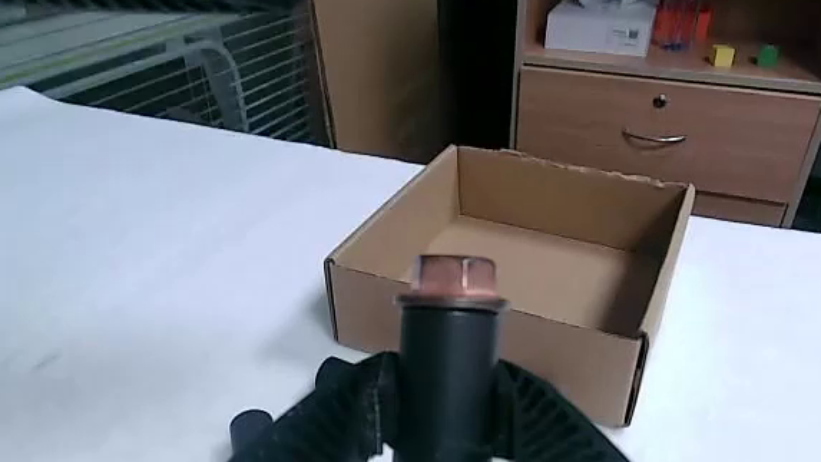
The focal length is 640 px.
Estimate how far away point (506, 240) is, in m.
0.415
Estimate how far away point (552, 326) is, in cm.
26.7
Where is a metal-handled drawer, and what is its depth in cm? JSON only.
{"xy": [711, 135], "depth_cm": 112.4}
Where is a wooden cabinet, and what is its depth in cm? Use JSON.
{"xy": [560, 106], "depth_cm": 120.9}
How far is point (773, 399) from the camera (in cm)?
30.2
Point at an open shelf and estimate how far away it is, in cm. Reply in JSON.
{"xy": [794, 69], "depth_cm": 108.0}
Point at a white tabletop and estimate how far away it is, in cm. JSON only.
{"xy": [125, 208], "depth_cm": 45.0}
